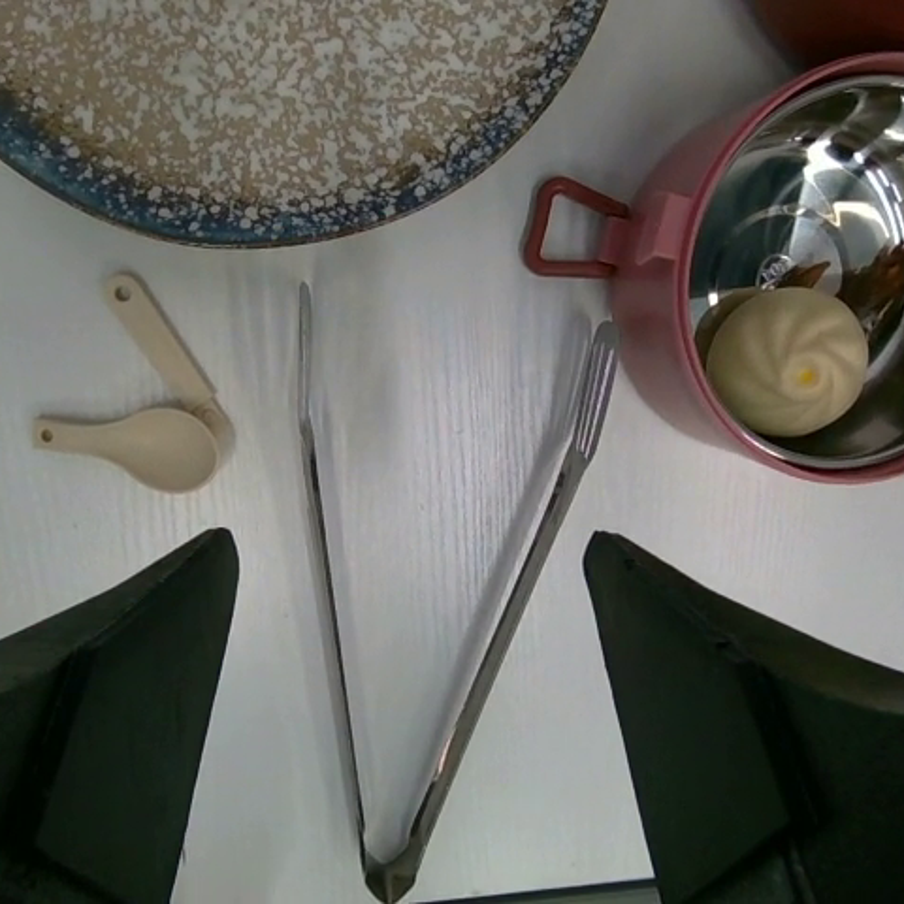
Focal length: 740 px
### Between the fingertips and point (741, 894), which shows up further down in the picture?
Point (741, 894) is further down in the picture.

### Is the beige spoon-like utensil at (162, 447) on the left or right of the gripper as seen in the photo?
Confirmed: left.

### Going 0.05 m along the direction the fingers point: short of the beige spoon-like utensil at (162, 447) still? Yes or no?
Yes

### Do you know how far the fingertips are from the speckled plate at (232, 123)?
0.197 m, roughly.

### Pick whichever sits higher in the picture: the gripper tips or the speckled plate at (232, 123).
The speckled plate at (232, 123) is higher in the picture.

